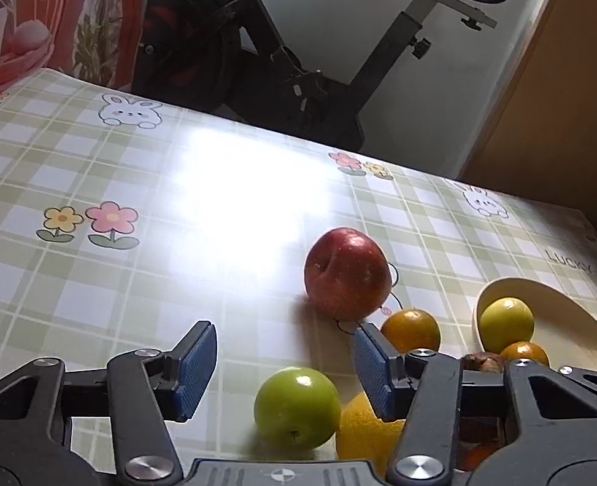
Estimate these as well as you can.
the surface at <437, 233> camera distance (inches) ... 18.0
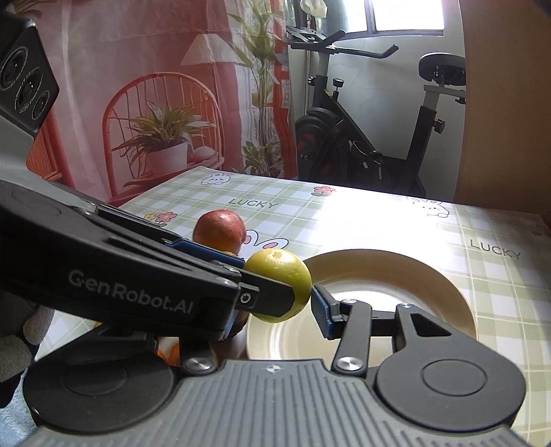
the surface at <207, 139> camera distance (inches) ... 32.1
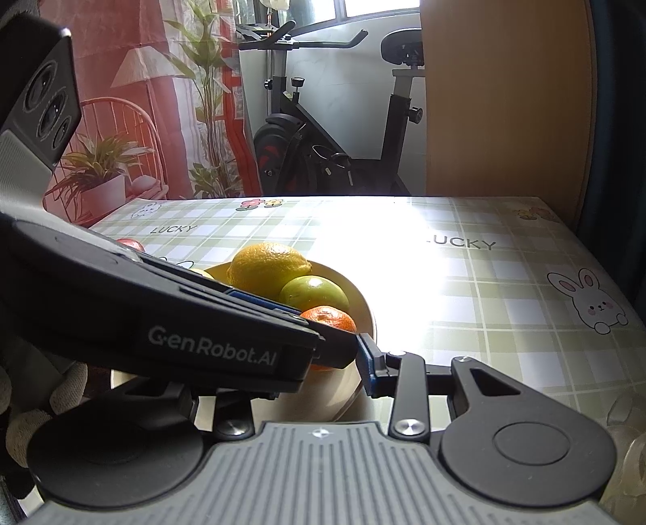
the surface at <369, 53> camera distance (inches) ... 40.5
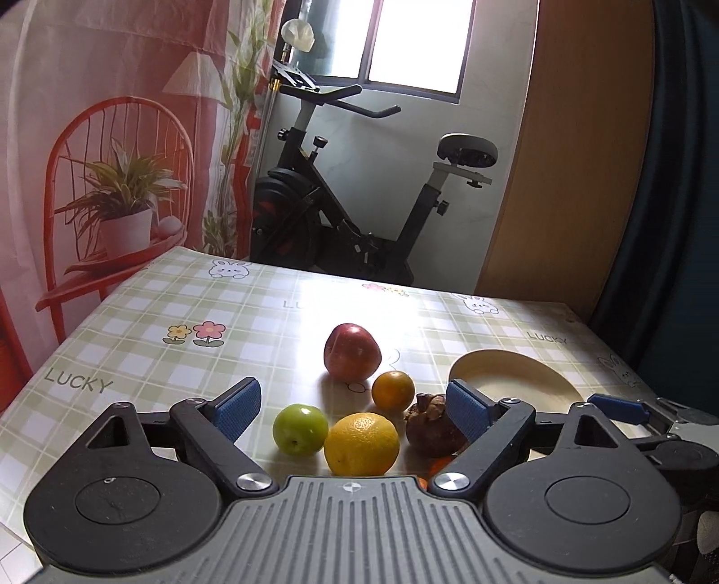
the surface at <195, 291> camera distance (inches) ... 16.8
